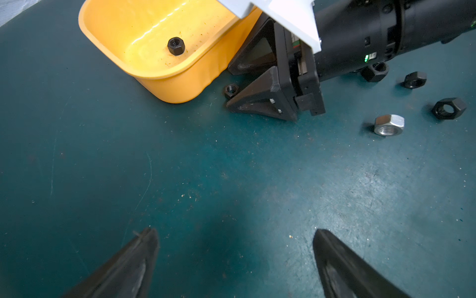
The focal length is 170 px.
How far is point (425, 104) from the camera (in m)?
0.201
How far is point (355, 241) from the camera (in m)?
0.158
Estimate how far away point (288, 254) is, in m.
0.156
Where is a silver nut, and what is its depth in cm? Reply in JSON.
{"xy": [388, 125], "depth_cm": 17.4}
